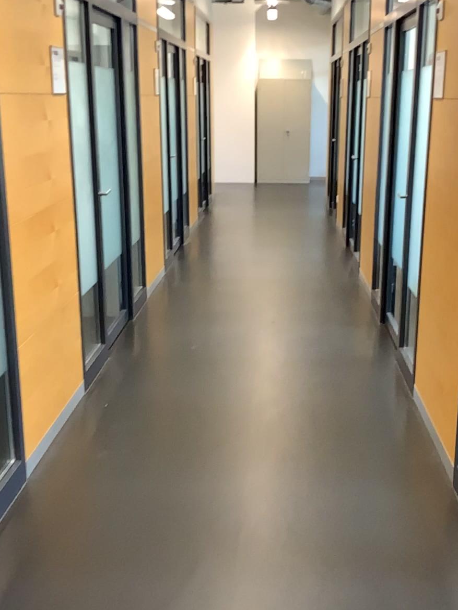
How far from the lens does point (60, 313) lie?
4.08m

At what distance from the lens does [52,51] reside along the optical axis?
397 cm

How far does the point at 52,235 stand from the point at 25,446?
99cm

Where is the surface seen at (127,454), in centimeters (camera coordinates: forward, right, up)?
(381, -46, -68)

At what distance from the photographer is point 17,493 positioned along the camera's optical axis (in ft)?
11.2

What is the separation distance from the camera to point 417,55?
441 cm

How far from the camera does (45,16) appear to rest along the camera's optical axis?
3835 millimetres

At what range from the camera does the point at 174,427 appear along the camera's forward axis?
162 inches

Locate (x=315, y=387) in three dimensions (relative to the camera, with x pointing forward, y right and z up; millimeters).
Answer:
(4626, 482, -464)

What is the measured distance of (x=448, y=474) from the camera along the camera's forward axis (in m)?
3.50

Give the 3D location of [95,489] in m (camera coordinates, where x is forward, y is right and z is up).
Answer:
(3.46, -0.55, -0.76)

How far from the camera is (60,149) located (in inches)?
160

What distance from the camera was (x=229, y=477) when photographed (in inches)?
140

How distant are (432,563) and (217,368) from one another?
232 cm
